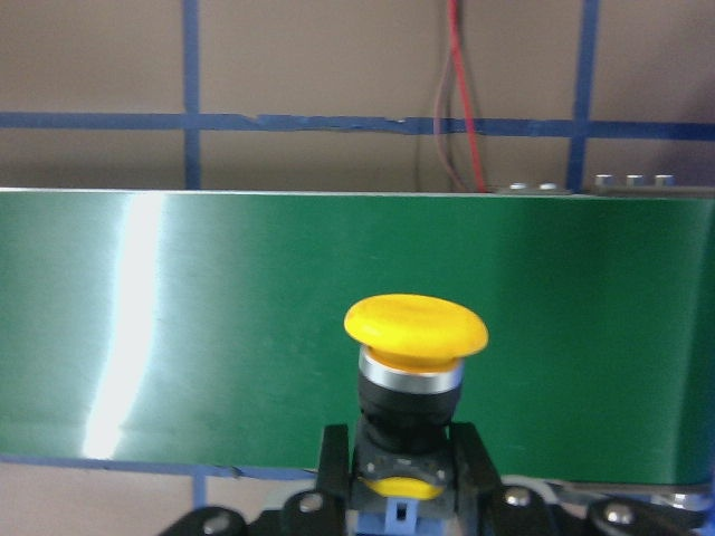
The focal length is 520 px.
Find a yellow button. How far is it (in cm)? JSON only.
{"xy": [418, 332], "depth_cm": 14.1}
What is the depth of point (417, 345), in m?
0.14
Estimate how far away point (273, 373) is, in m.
0.27
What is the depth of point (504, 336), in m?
0.26
